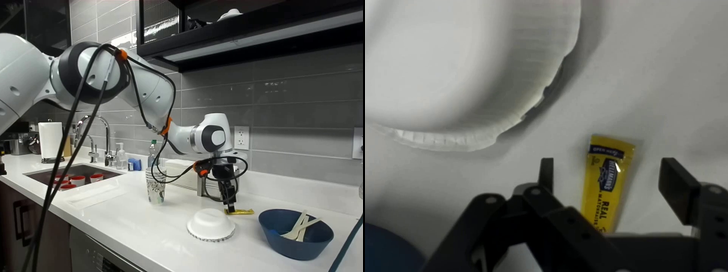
1. Say which is more distant from the camera: point (x=399, y=196) or the yellow packet seen at (x=603, y=185).
Point (x=399, y=196)
2. Depth order question: does point (x=446, y=213) come after point (x=450, y=24) going away from the camera?
Yes
3. need distance point (x=399, y=196) to the yellow packet seen at (x=603, y=185)
6.0 inches
4. What is the depth value of point (x=417, y=120)?
5.0 inches
